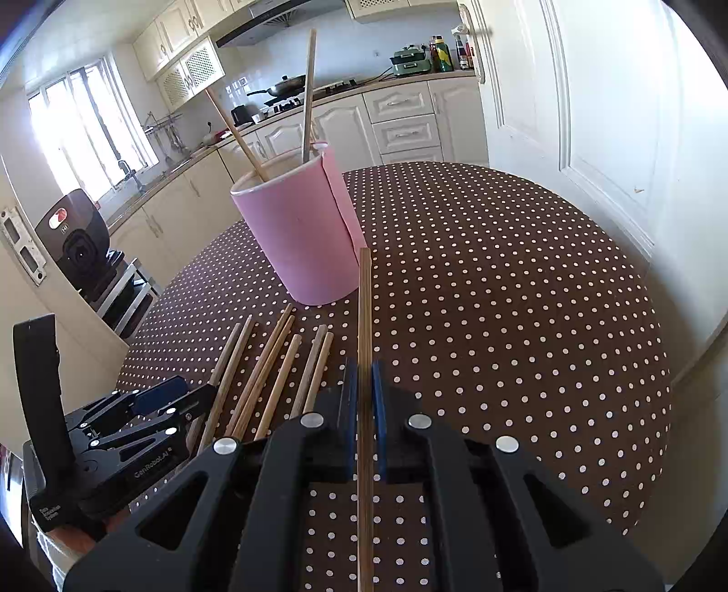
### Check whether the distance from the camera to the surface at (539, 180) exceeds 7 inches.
Yes.

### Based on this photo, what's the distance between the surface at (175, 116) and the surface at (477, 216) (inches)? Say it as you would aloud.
One hundred ten inches.

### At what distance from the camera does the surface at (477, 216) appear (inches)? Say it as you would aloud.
Ten inches.

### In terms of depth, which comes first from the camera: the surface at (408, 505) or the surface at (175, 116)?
The surface at (408, 505).

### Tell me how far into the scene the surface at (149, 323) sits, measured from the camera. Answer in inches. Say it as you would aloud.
Twelve inches.

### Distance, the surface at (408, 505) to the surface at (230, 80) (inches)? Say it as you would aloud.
One hundred eight inches.

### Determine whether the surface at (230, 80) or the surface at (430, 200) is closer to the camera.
The surface at (430, 200).

